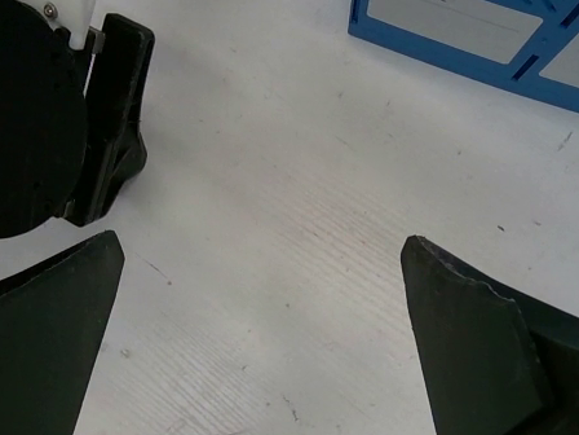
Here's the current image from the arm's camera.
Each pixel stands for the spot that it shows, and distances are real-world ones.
> How far are the spot at <531, 5> and the spot at <137, 312> from each other? A rough figure will do. Spell it out.
Two hundred sixty-nine millimetres
> Please report the distance between the lens and the spot at <97, 231>. A rough figure will do. Spell it out.
Three hundred seventeen millimetres
> Would you say the spot at <29, 240> sits under 500 millimetres away from the camera? Answer yes or no.
Yes
> How much distance separates the camera from the spot at <531, 5>? A rough figure will do. Spell it out.
Two hundred thirty-two millimetres
> Estimate the camera's range to the spot at <536, 266>. A rough figure will do. Spell it out.
Two hundred ninety-nine millimetres
> Work out how far the spot at <425, 165> is from the camera's viewpoint. A rough figure will do. Spell it out.
Three hundred twelve millimetres
> Distance from the spot at <425, 165> to the spot at <487, 251>? A rough figure will do. Spell it out.
Sixty-three millimetres
